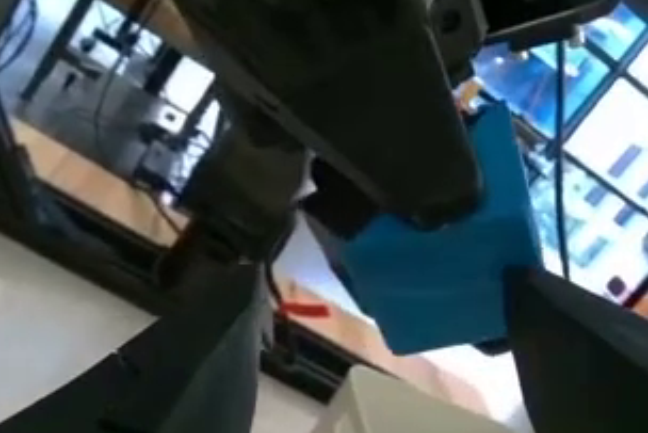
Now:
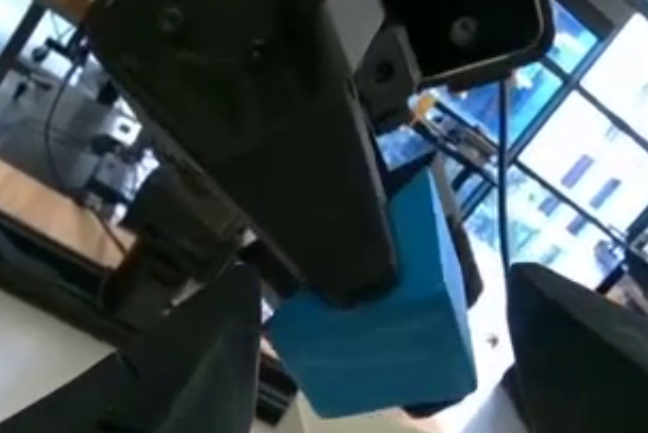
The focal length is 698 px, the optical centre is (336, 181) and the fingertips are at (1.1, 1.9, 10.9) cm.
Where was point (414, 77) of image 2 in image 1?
[481, 29]
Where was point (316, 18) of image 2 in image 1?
out of view
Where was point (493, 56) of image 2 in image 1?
[559, 11]
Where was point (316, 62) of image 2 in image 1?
out of view
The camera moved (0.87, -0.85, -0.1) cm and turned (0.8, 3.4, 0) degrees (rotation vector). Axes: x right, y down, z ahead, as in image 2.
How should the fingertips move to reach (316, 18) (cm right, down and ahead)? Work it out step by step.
Same point in image 1: out of view, so can't triangulate
Depth ~ 13.2 cm
Right of the camera = (x - centre x) * depth / focal length = (316 - 336) * 13.2 / 698 = -0.4 cm
Down from the camera = (y - centre y) * depth / focal length = (18 - 181) * 13.2 / 698 = -3.1 cm
Offset = (right, down, depth) - fingertips = (-0.4, -3.1, 13.2) - (1.1, 1.9, 10.9) = (-1.5, -5.0, 2.3) cm
Between the fingers? no
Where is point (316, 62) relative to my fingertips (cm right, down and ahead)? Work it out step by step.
Same point in image 1: out of view, so can't triangulate
Depth ~ 12.8 cm
Right of the camera = (x - centre x) * depth / focal length = (316 - 336) * 12.8 / 698 = -0.4 cm
Down from the camera = (y - centre y) * depth / focal length = (62 - 181) * 12.8 / 698 = -2.2 cm
Offset = (right, down, depth) - fingertips = (-0.4, -2.2, 12.8) - (1.1, 1.9, 10.9) = (-1.5, -4.1, 1.9) cm
Between the fingers? no
